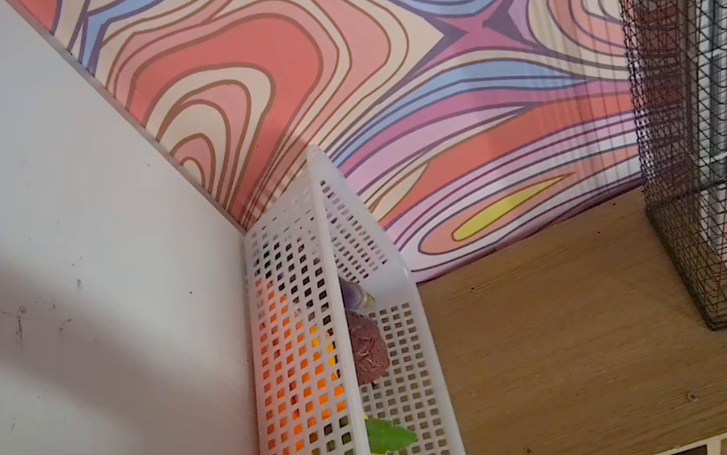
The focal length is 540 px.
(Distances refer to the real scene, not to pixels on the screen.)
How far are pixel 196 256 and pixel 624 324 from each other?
17.06 inches

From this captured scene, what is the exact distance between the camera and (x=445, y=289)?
0.696 metres

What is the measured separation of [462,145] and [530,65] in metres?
0.096

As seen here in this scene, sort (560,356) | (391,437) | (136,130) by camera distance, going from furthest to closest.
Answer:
(560,356), (136,130), (391,437)

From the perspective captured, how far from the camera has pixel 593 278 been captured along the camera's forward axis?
61.8 centimetres

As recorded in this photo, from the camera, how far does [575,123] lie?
1.960 ft

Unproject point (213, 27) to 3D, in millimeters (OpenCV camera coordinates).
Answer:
(-124, -151, 443)

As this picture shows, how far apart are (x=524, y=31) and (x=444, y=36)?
75mm

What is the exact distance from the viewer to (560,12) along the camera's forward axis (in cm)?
50.6

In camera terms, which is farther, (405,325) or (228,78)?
(405,325)

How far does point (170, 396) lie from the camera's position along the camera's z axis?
0.344 meters

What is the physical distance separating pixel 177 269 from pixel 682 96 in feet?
1.617

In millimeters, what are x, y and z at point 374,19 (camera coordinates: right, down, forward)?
(7, -164, 471)

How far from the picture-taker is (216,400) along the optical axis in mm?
385

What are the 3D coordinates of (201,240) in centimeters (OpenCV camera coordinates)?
(-14.1, 1.1, 46.1)

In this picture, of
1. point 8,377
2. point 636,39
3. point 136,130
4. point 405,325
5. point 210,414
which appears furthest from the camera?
point 405,325

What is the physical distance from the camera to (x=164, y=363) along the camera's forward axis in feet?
1.156

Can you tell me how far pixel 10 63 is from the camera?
33.5 centimetres

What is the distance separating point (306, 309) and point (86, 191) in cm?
17.6

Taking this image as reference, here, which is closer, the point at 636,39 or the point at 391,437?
the point at 391,437

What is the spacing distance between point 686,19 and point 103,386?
527 millimetres

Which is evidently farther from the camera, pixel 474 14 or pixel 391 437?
pixel 474 14

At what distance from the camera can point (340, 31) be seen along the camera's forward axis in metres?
0.471
